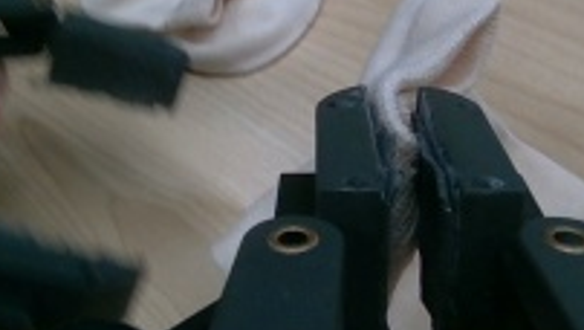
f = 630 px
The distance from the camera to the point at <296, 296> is 2.5 in.
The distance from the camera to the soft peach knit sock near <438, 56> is 4.8 in.
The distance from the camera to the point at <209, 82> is 9.8 in.
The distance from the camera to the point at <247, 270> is 2.7 in.
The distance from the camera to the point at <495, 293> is 3.0 in.
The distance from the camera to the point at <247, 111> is 9.4 in.
